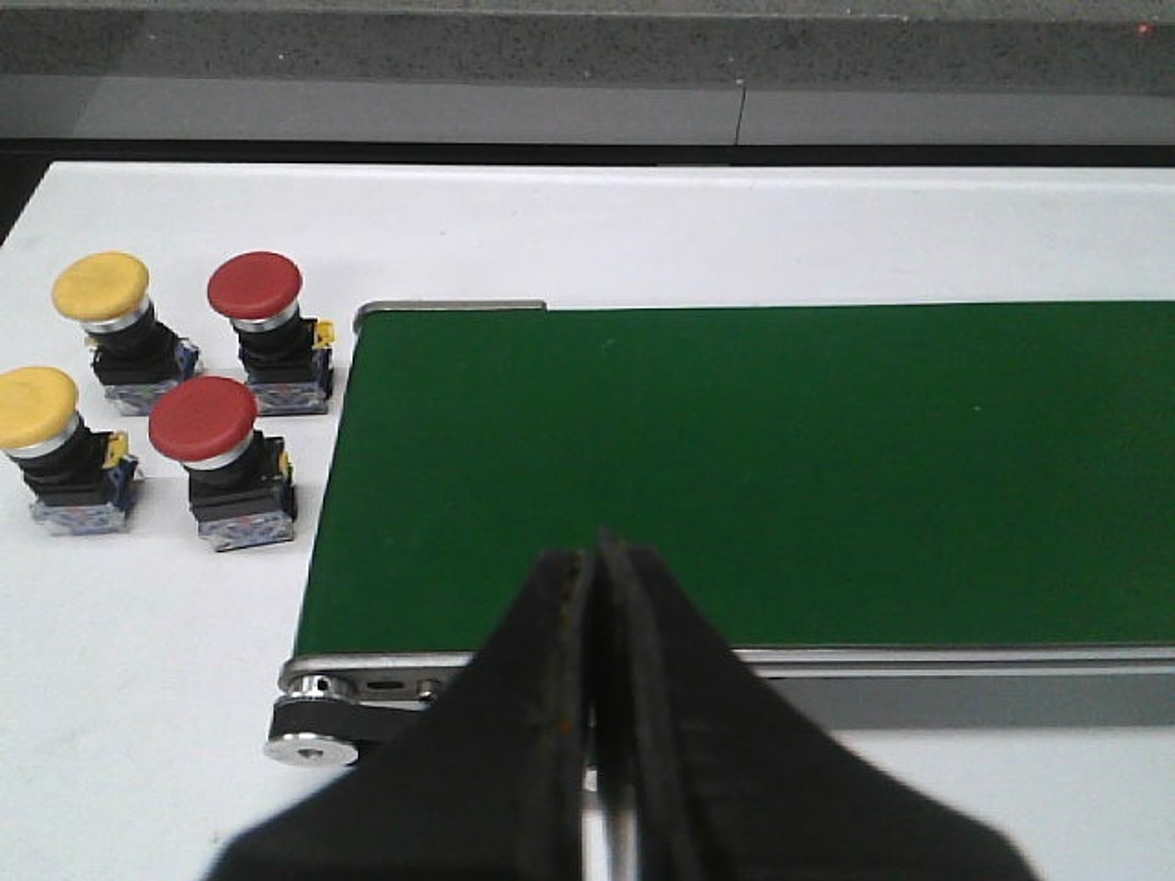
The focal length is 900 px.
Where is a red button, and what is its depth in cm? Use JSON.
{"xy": [254, 285], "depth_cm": 37.3}
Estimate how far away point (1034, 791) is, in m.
0.319
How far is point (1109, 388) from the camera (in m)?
0.348
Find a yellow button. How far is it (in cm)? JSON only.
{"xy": [103, 285], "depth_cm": 37.2}
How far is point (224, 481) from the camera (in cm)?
34.4
